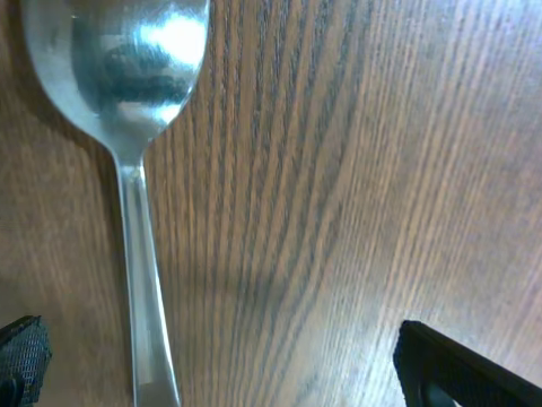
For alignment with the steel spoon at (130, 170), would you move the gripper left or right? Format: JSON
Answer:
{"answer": "left"}
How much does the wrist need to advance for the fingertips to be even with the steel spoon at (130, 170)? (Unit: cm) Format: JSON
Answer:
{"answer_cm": 3.0}
